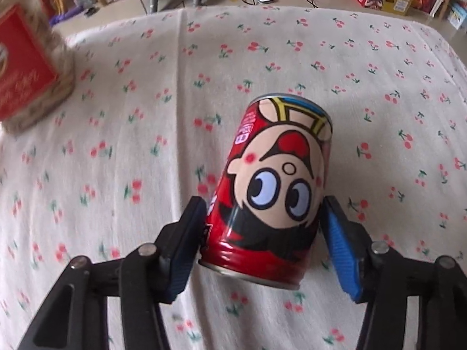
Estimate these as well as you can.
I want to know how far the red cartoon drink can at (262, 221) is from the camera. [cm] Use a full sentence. The red cartoon drink can at (262, 221) is at a depth of 8.5 centimetres.
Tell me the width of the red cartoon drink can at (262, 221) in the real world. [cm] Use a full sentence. The red cartoon drink can at (262, 221) is roughly 4.3 centimetres across.
